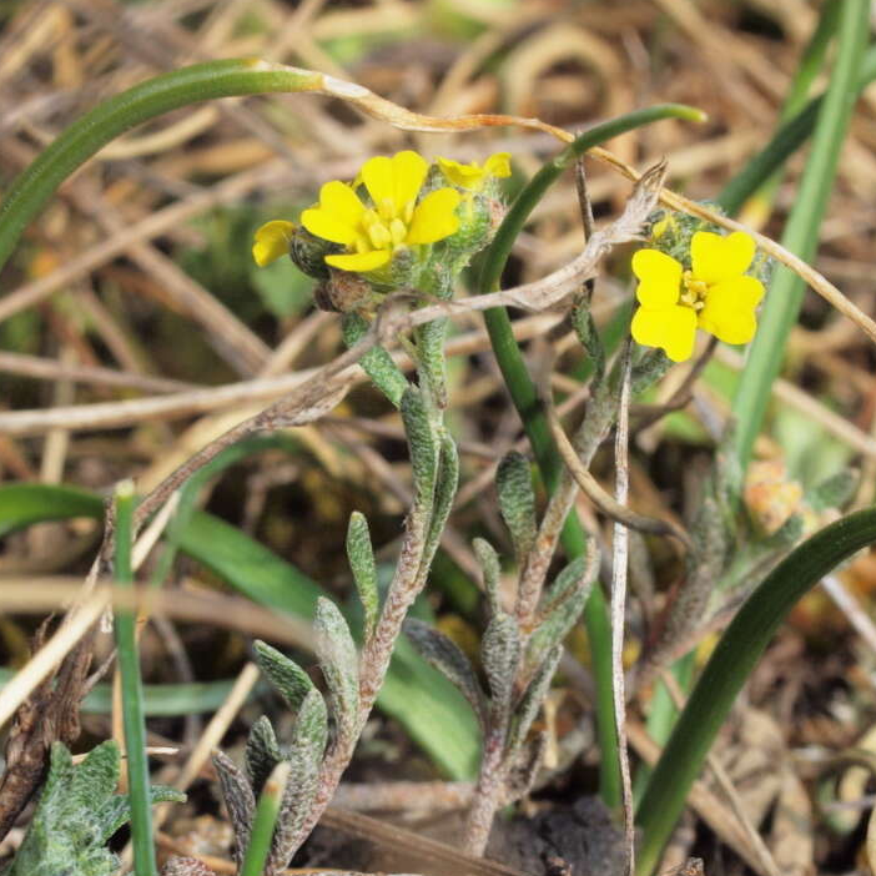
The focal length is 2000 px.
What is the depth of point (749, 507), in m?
0.126
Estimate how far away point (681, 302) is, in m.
0.103
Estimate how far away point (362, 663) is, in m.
0.108
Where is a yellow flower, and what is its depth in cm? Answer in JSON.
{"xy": [384, 214], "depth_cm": 9.9}
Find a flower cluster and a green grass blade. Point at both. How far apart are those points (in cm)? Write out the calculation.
Flower cluster: pixel (391, 220), depth ≈ 9.9 cm
Green grass blade: pixel (540, 423), depth ≈ 11.5 cm
Offset across the image ≈ 1.2 cm
Depth offset = 11.5 − 9.9 = 1.6 cm
Total distance = √(offset across the image² + depth offset²) = √(1.2² + 1.6²) = 2.0 cm
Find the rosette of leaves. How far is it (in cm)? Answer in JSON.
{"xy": [68, 842], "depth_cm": 10.5}
